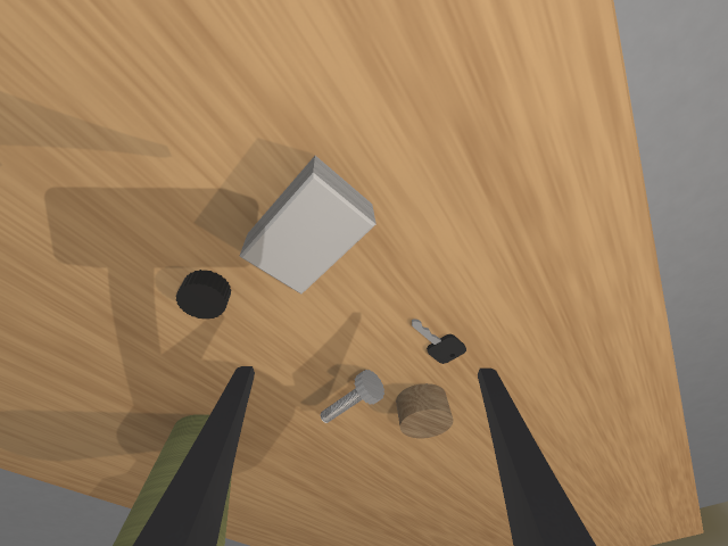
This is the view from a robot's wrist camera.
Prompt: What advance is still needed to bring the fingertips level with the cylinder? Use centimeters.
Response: About 7.2 cm.

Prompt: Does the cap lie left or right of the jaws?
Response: Left, judging by the image.

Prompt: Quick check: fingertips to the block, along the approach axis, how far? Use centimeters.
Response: Roughly 7.4 cm ahead of the tips.

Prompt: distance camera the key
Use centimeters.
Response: Roughly 25.2 cm from the viewpoint.

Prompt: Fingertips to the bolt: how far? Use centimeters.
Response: My estimate: 15.0 cm.

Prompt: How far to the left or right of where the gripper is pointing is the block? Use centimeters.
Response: Close to 2.7 cm left.

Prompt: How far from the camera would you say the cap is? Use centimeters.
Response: 19.8 cm from the camera.

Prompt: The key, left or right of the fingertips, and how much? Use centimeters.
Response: Looks like 5.4 cm right.

